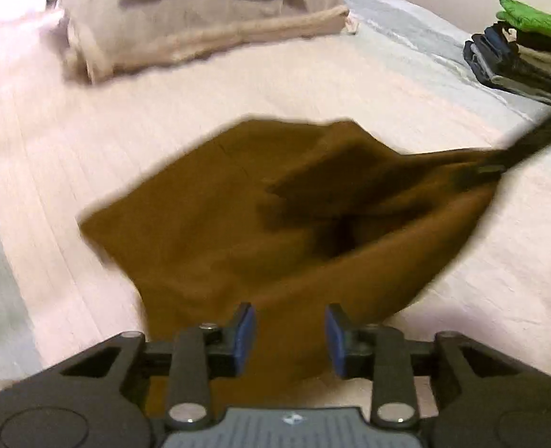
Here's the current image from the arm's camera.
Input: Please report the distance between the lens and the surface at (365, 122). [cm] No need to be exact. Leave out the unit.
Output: 56
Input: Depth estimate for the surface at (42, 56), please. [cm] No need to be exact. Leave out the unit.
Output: 63
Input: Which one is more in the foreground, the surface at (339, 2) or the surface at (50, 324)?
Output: surface at (50, 324)
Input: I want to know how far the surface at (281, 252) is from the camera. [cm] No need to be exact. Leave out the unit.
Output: 34
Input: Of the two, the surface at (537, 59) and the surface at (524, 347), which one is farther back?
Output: surface at (537, 59)
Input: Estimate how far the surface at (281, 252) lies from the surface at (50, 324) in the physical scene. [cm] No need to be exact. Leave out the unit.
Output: 25
